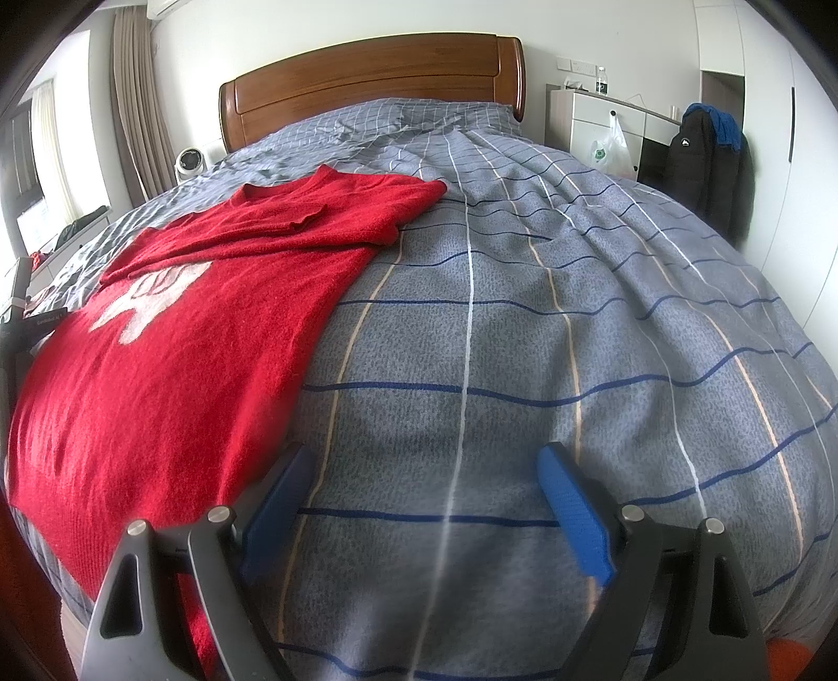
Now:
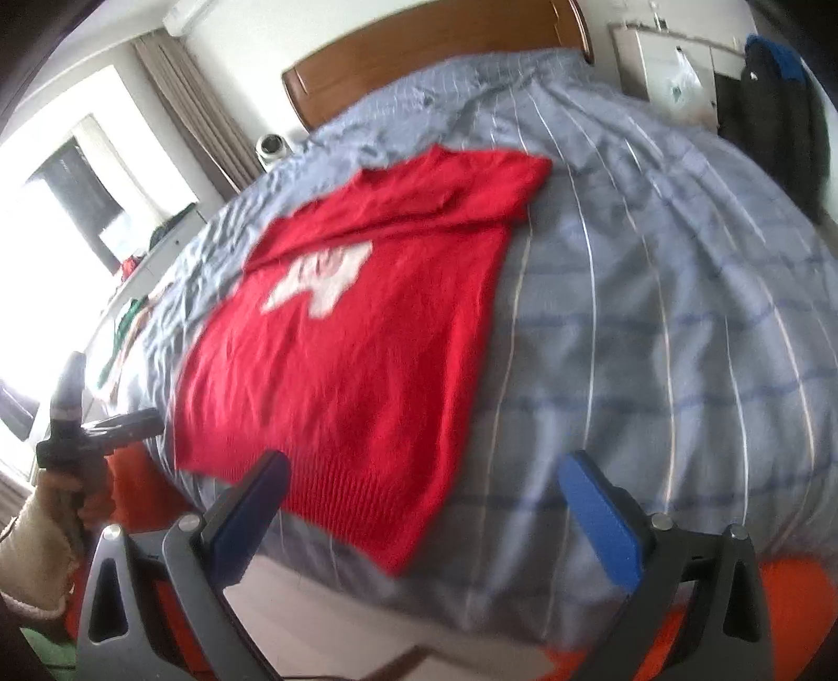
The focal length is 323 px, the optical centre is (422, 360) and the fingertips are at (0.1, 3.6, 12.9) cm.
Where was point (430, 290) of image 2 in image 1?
[243, 318]
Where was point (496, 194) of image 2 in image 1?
[367, 212]
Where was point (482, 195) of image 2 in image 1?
[350, 214]
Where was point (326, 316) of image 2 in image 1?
[131, 343]
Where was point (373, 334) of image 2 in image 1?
[161, 372]
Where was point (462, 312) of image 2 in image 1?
[269, 350]
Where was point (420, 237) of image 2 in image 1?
[265, 257]
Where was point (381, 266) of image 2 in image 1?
[207, 287]
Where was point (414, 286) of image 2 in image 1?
[227, 313]
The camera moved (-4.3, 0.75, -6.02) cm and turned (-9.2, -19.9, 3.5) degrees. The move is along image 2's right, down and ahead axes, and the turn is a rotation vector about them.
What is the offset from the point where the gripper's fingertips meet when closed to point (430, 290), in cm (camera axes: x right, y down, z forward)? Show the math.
Same point in image 1: (243, 318)
Lens distortion: too large to triangulate
Depth: about 21.4 cm
Right of the camera = (x - centre x) * depth / focal length = (430 - 422) * 21.4 / 323 = 0.5 cm
Down from the camera = (y - centre y) * depth / focal length = (290 - 360) * 21.4 / 323 = -4.6 cm
Offset = (right, down, depth) - fingertips = (0.5, -4.6, 21.4) - (0.1, 3.6, 12.9) = (0.4, -8.2, 8.5) cm
Between the fingers? no
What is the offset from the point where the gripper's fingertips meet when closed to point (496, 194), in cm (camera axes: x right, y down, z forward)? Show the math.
Same point in image 1: (367, 212)
Lens distortion: too large to triangulate
Depth: about 26.6 cm
Right of the camera: about 6.9 cm
Down from the camera: about -15.4 cm
Offset = (right, down, depth) - fingertips = (6.9, -15.4, 26.6) - (0.1, 3.6, 12.9) = (6.8, -19.0, 13.7) cm
Between the fingers? no
